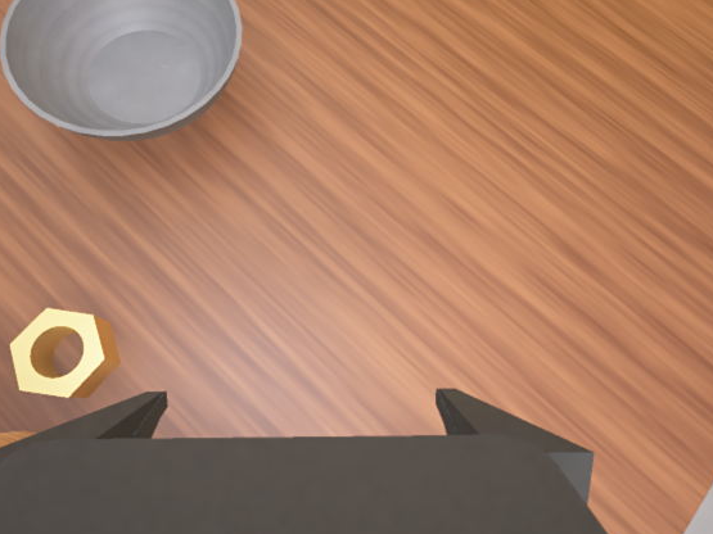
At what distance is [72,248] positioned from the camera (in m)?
0.247

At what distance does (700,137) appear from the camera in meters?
0.307

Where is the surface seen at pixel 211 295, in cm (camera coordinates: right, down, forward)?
(-7.8, 1.6, 24.8)

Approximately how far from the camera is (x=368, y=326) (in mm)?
252

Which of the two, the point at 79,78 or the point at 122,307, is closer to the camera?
the point at 122,307

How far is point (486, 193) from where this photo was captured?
281 millimetres

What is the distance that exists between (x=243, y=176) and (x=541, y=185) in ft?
0.585

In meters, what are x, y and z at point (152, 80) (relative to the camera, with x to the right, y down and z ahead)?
(-0.124, -0.113, 0.276)

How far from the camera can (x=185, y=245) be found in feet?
0.834

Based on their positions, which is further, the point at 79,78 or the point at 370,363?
the point at 79,78

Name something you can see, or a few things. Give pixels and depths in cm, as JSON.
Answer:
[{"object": "bowl", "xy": [121, 44], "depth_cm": 28.1}, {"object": "nut", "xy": [44, 345], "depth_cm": 22.2}]

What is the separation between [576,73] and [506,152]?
0.080 m

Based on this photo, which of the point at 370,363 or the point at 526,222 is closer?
the point at 370,363

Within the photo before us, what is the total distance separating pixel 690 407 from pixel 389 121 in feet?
0.756

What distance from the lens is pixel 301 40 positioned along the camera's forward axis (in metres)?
0.299

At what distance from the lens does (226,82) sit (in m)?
0.246

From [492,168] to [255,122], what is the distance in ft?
0.481

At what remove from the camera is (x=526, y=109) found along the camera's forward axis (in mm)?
301
